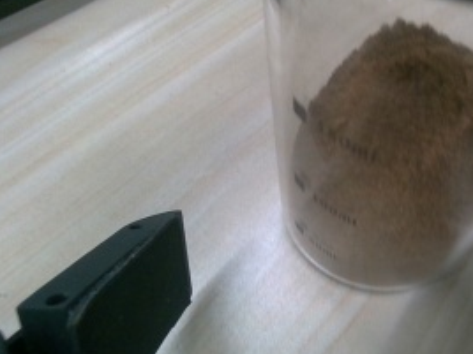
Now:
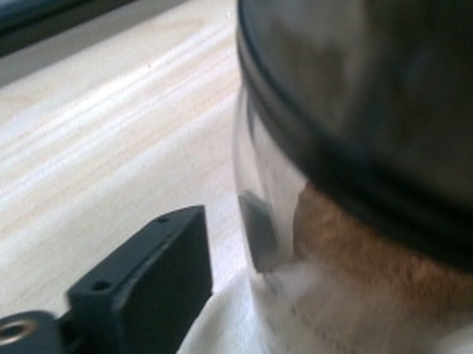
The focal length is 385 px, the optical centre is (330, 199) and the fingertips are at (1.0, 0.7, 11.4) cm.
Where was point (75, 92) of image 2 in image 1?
[101, 33]
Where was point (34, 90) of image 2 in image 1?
[64, 33]
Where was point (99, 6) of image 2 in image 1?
out of view
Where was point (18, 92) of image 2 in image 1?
[48, 36]
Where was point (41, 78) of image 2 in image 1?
[69, 22]
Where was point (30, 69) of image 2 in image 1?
[58, 14]
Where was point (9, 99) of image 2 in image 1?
[41, 41]
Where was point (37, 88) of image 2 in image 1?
[67, 31]
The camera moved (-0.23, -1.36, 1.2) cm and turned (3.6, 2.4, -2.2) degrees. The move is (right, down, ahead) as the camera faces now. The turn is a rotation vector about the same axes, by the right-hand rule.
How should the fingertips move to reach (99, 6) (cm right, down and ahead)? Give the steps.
Match in image 1: out of view, so can't triangulate
Estimated depth ≈ 15.3 cm
Right of the camera ≈ -9.3 cm
Down from the camera ≈ -7.8 cm
Offset = (right, down, depth) - fingertips = (-9.3, -7.8, 15.3) - (1.0, 0.7, 11.4) = (-10.3, -8.5, 3.9) cm
Between the fingers? no
